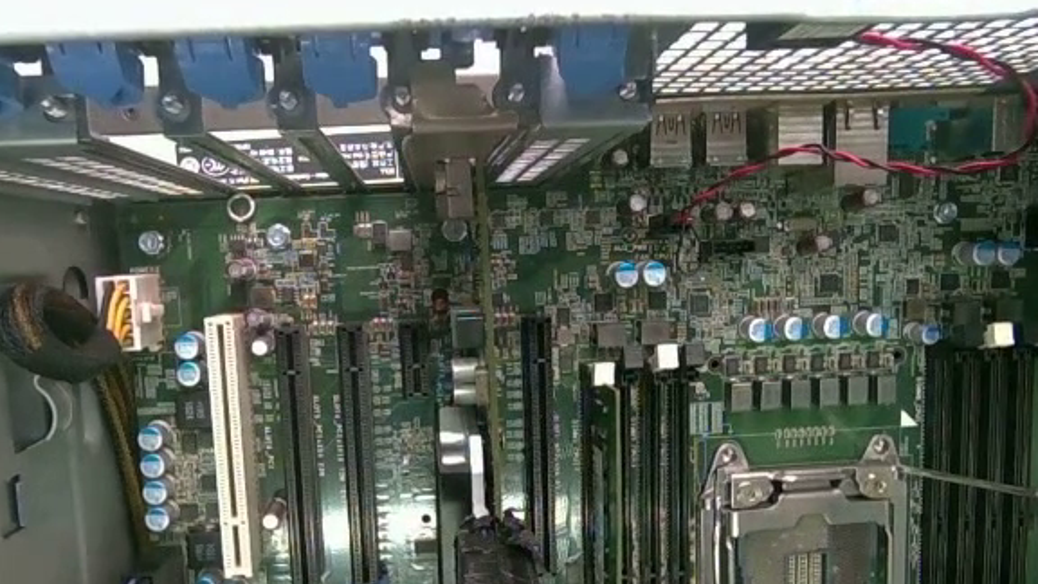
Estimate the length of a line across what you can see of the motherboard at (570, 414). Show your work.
Real size ~ 30.4 cm
Opposite edges: (137, 397), (1007, 432)
Apparent size = sqrt((1007 - 137)**2 + (432 - 397)**2) = 871 px
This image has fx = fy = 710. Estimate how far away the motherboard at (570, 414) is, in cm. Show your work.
Distance from the camera = focal length * real size / apparent size = 710 * 30.4 / 871 = 24.8 cm
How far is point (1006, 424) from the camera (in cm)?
25.1
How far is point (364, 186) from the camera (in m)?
0.229
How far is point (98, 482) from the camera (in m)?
0.224
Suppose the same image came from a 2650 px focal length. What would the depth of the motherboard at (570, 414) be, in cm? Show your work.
Distance from the camera = focal length * real size / apparent size = 2650 * 30.4 / 871 = 92.5 cm
